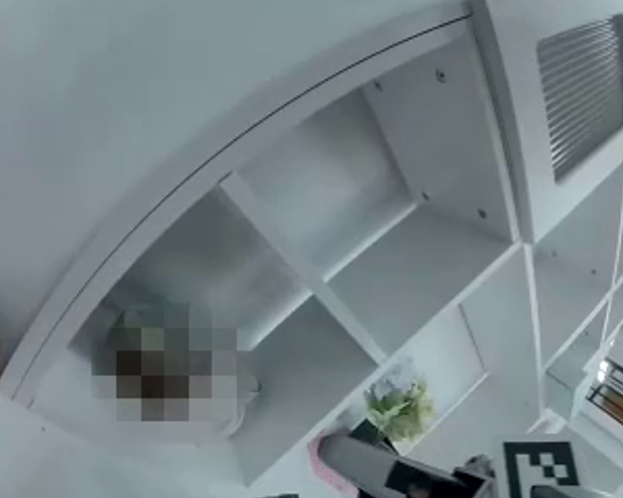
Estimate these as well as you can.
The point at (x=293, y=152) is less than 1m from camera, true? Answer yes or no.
yes
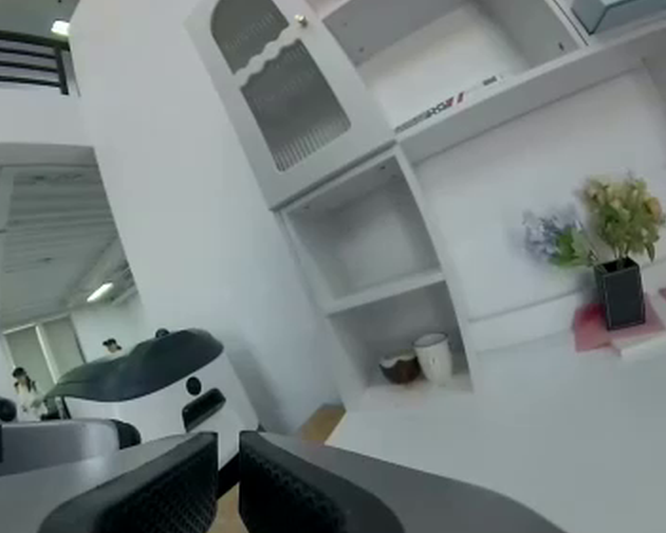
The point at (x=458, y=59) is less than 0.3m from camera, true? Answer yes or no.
no
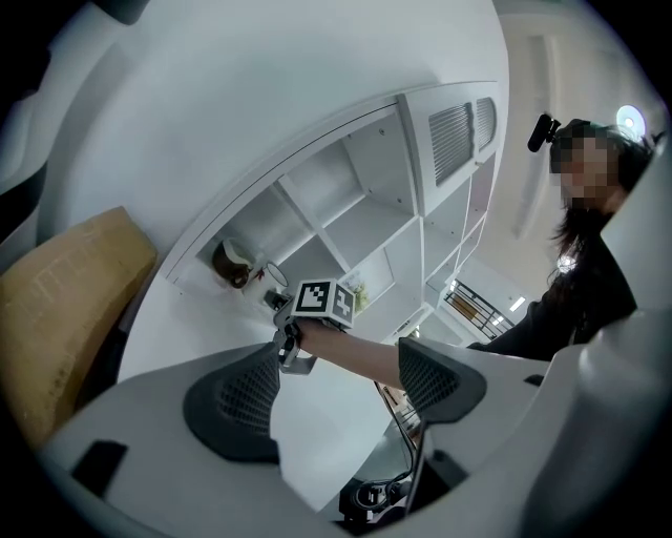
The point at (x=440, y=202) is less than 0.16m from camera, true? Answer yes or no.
no
